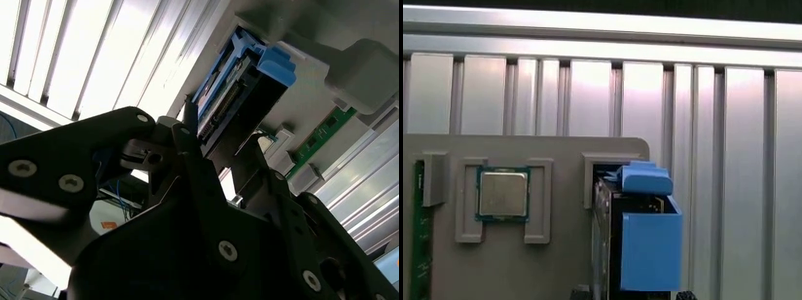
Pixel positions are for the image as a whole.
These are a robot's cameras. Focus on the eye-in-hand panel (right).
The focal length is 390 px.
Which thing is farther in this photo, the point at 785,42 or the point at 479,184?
the point at 785,42

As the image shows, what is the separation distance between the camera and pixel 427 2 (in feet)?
3.51

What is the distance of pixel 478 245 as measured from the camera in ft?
0.90

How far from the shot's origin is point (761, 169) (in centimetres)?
29.2

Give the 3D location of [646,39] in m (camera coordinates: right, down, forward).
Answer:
(0.034, -0.085, 0.293)

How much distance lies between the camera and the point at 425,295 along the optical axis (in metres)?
0.26

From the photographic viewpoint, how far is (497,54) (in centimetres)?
28.6

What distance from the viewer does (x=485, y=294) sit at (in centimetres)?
27.5

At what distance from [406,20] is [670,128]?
8.33 inches

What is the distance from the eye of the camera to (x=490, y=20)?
0.935ft

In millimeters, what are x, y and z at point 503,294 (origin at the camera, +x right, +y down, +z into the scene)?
(-70, 102, 275)

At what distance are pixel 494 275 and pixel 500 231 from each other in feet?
0.10

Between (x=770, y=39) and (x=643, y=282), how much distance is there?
0.24 m

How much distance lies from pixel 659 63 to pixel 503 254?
7.13 inches

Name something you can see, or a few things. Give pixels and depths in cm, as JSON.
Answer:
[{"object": "blue carrier", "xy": [647, 243], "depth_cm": 12.9}, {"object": "processor chip", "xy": [503, 193], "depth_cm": 26.4}, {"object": "green memory stick", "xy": [417, 252], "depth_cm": 25.4}]

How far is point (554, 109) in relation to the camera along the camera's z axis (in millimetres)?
287

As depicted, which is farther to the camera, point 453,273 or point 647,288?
point 453,273
